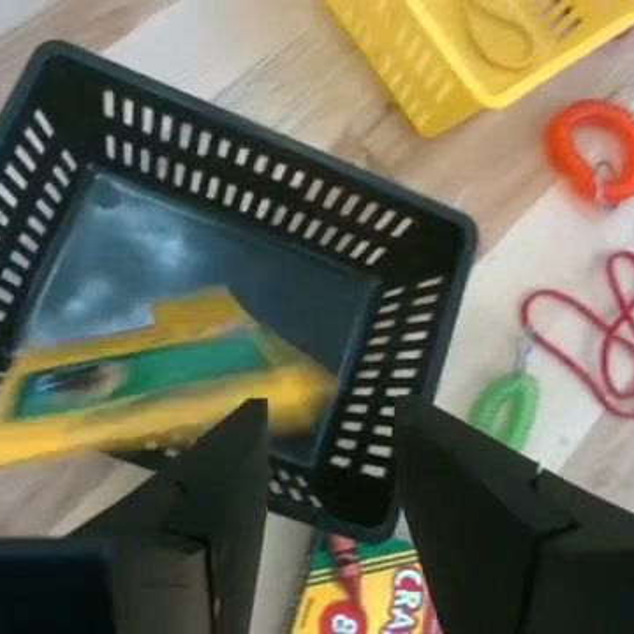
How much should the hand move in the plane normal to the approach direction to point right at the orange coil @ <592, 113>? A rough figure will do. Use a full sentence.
The gripper should go 14 cm to the right and 6 cm up.
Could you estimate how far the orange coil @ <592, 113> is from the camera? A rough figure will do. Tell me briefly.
28 cm or so.
